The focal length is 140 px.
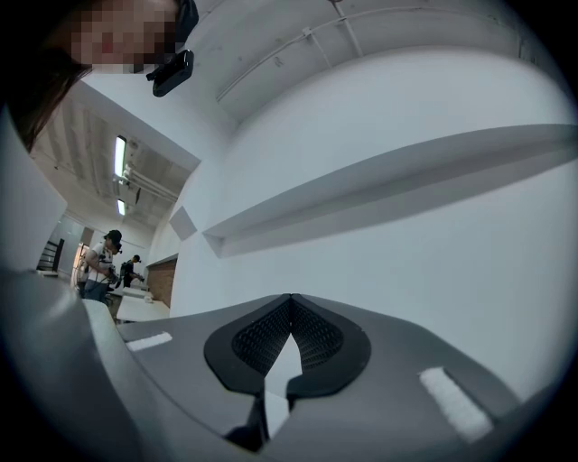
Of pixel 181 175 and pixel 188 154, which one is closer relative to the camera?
pixel 188 154

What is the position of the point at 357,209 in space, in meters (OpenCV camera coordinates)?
(0.254, -0.077, 0.489)

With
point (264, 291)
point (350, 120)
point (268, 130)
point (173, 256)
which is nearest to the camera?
point (350, 120)

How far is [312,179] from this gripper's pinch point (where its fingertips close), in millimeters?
396

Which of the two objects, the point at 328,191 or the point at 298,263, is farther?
the point at 298,263

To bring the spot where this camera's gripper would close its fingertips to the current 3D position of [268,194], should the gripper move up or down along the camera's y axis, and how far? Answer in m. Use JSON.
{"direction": "up", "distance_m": 0.193}

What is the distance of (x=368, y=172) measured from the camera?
0.394 metres

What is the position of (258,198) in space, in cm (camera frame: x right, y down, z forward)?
(-13.3, -13.3, 55.2)

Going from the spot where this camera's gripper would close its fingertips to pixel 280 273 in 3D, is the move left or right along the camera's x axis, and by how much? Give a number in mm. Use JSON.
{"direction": "left", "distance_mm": 39}

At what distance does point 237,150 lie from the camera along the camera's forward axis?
3.292ft

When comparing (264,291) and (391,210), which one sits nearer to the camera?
(391,210)

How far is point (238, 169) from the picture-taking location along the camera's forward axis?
2.635 feet

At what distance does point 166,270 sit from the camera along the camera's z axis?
63.23 inches

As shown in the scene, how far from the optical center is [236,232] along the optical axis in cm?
82.5

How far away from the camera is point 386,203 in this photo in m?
0.433

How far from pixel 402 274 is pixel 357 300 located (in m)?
0.166

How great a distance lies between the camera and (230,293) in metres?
0.719

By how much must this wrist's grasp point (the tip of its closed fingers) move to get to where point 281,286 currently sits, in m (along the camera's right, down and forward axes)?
(-0.034, 0.194, 0.460)

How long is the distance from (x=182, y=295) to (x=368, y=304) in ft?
3.077

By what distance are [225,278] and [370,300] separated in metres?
0.791

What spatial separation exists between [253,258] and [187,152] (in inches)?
40.16

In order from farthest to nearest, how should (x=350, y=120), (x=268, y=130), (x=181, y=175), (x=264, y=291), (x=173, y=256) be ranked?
(x=181, y=175)
(x=173, y=256)
(x=268, y=130)
(x=264, y=291)
(x=350, y=120)

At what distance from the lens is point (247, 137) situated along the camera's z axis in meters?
1.005

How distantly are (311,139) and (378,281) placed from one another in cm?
59.9

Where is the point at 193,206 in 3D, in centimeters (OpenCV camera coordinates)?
(-63.9, -15.7, 78.2)

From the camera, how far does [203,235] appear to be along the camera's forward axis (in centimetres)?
81.0

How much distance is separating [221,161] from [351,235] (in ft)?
4.125
